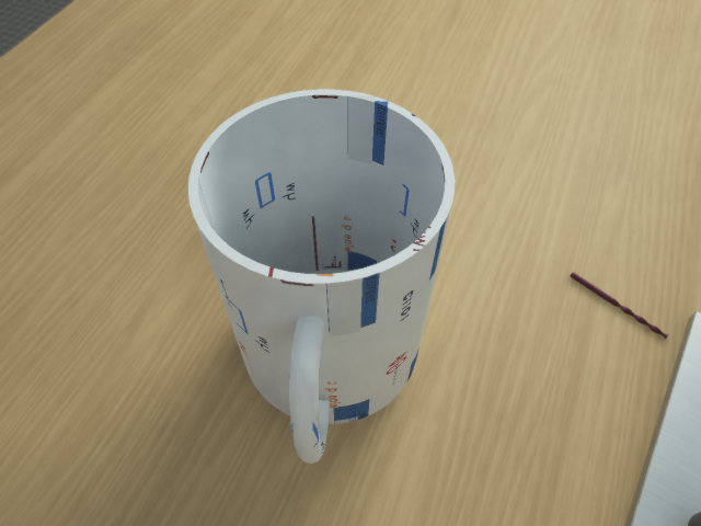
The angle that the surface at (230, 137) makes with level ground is 90 degrees.
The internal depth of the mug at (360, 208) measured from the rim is 5.1 in.
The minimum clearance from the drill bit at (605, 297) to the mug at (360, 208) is 4.0 in.
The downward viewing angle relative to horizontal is 54 degrees.
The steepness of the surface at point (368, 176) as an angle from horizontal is 90 degrees.
